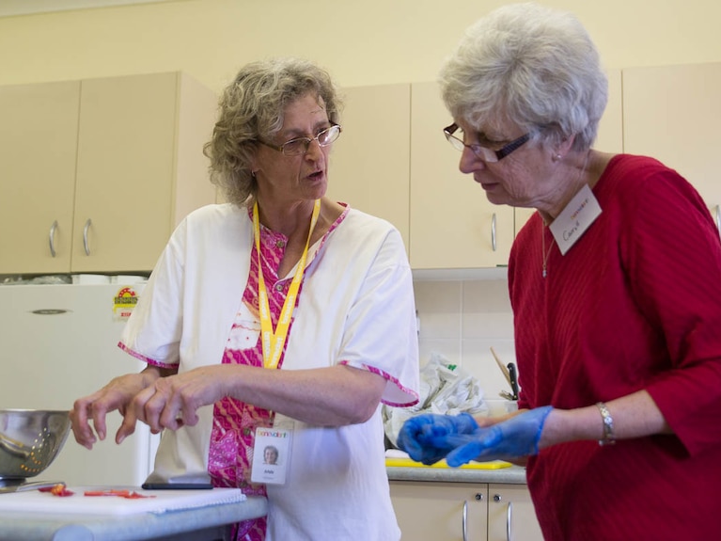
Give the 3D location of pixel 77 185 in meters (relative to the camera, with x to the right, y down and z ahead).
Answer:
(-1.03, -0.31, 3.39)

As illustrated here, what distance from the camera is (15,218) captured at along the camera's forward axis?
3.44 meters

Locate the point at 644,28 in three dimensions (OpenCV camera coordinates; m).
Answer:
(1.05, -0.90, 3.42)

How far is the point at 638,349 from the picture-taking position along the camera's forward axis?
1105mm

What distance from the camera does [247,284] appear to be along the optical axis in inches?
61.9

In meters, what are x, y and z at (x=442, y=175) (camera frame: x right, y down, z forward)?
(0.28, -0.33, 3.19)

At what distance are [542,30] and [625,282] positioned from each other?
13.2 inches

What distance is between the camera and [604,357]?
112 cm

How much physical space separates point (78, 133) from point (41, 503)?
249cm

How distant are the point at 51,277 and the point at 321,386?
2289mm

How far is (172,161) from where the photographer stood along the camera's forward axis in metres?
3.30

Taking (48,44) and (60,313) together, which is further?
(48,44)

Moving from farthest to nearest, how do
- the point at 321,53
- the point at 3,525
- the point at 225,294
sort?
the point at 321,53 → the point at 225,294 → the point at 3,525

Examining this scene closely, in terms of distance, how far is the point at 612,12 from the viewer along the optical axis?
346cm

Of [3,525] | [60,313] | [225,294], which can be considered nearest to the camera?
[3,525]

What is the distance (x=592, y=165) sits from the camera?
123 centimetres

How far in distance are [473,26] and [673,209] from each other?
0.38m

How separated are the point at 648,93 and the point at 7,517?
256cm

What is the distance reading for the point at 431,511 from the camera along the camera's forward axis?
8.82ft

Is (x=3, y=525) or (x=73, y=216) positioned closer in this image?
(x=3, y=525)

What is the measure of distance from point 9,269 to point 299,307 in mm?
2243

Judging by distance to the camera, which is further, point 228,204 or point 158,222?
point 158,222

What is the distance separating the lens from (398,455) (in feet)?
9.52
